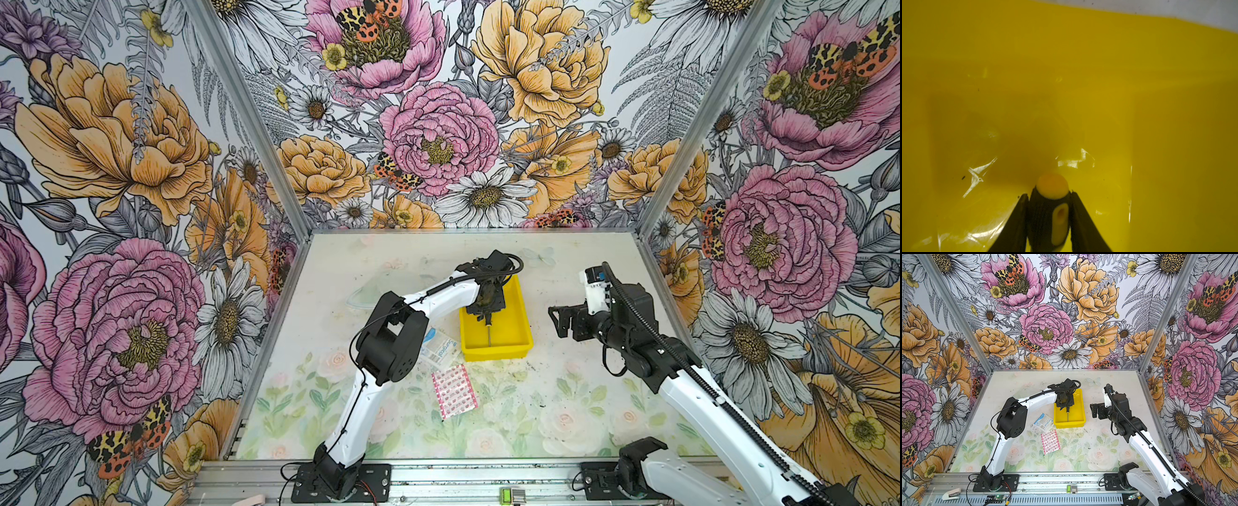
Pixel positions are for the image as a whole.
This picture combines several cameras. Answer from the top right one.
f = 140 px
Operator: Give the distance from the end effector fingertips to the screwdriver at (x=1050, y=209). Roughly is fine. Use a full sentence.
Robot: Distance from the claw tips to the screwdriver at (x=1050, y=209) is estimated at 2 centimeters.
